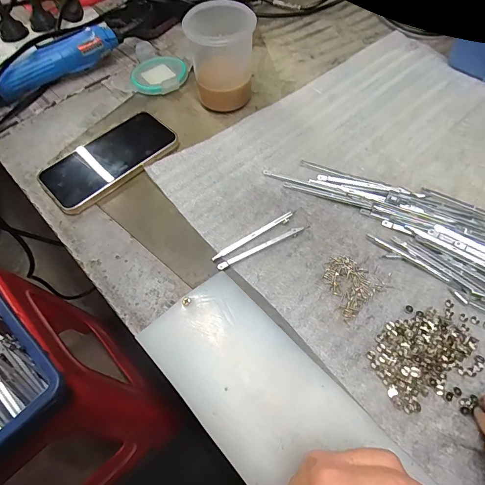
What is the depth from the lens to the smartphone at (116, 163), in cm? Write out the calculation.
Edge pixels: (51, 198), (163, 124)
True size across the view ≈ 15.1 cm
Size in the image = √((163 − 51)² + (198 − 124)²) = 134 px
Focal length ≈ 360 px
Distance from the camera = focal length × true size / size in the image = 360 × 15.1 / 134 = 40.6 cm
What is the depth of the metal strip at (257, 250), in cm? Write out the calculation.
Edge pixels: (218, 269), (308, 226)
True size across the view ≈ 9.4 cm
Size in the image = √((308 − 218)² + (269 − 226)²) = 100 px
Distance from the camera = focal length × true size / size in the image = 360 × 9.4 / 100 = 33.8 cm
